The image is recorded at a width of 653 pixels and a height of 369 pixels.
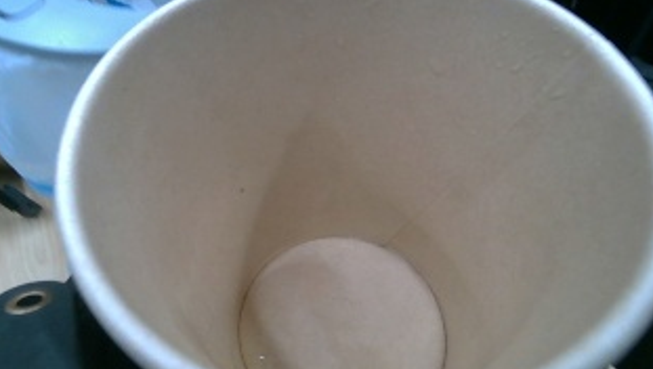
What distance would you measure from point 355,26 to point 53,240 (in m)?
0.411

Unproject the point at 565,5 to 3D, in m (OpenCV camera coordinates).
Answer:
(0.923, -0.697, 1.812)

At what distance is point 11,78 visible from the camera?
0.202 meters

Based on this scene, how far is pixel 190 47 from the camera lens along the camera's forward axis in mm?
88

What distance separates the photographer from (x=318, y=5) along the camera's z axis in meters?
0.098

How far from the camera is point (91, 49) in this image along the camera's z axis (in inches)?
7.44

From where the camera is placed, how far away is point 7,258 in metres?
0.389

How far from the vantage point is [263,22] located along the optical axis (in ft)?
0.315

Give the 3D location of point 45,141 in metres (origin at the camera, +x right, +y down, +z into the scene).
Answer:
(-0.154, -0.023, 0.237)

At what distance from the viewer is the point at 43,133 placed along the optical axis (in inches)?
9.11

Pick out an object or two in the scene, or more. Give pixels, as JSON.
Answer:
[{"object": "cup", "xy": [370, 191]}]

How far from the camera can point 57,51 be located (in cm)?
18.9

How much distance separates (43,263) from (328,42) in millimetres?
394
